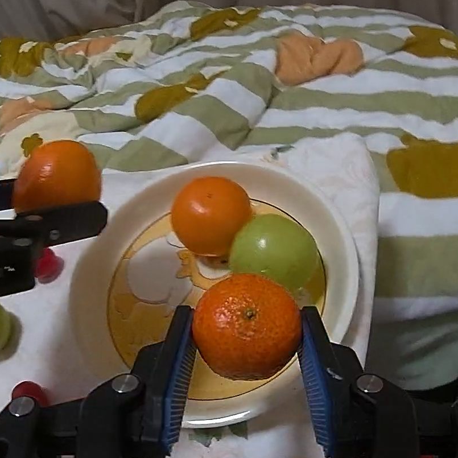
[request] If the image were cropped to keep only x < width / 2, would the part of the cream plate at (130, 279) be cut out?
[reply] no
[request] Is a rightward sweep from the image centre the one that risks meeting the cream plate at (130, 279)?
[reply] no
